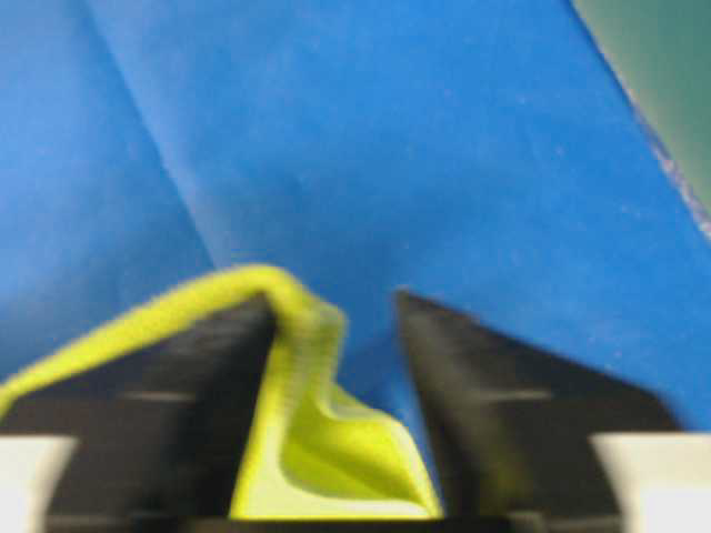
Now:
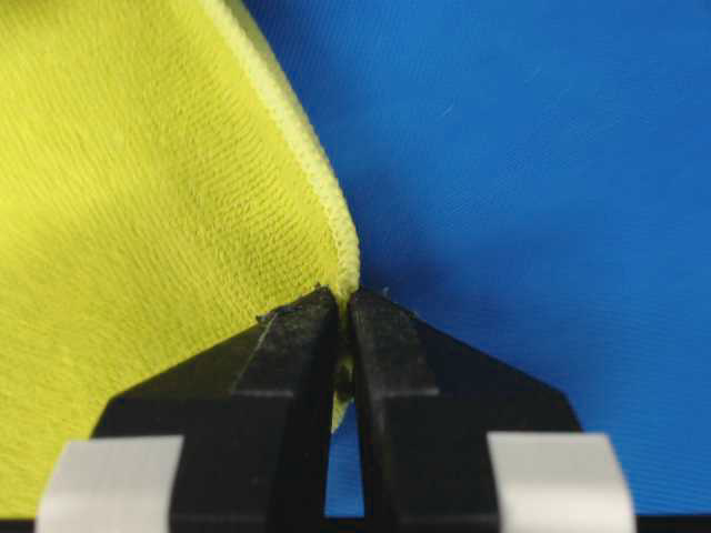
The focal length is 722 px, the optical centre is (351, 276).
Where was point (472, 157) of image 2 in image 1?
hidden
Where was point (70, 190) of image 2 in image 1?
hidden
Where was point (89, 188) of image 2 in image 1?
hidden
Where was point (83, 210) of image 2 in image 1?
hidden
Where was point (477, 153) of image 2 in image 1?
hidden
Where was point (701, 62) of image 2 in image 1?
out of view
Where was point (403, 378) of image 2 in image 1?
on the gripper
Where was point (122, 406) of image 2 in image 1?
on the gripper
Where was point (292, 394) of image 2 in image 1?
on the gripper
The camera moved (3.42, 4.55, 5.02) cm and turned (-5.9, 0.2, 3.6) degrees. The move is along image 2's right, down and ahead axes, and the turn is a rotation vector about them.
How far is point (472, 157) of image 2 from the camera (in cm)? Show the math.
Match in image 1: hidden, so can't triangulate
Depth by eye ~ 19.4 cm
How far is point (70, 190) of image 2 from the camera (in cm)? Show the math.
Match in image 1: hidden, so can't triangulate
Depth by eye ~ 19.0 cm
